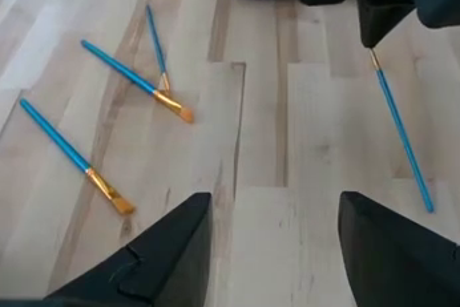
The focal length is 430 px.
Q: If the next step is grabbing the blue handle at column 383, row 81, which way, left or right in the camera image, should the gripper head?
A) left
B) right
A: B
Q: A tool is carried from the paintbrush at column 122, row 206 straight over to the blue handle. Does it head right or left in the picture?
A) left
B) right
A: B
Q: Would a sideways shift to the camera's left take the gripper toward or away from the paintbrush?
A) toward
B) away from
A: A
